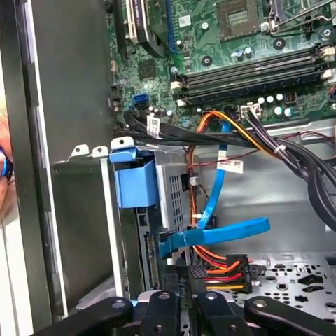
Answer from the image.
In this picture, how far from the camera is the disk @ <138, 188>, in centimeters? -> 18.6 cm
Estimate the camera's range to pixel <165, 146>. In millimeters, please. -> 282 mm
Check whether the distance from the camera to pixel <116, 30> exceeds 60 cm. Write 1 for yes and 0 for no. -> 0
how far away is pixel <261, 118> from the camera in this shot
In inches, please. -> 11.6 in
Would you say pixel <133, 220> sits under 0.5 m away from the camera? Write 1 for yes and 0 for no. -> 1
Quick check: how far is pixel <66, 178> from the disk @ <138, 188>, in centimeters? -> 8.4 cm
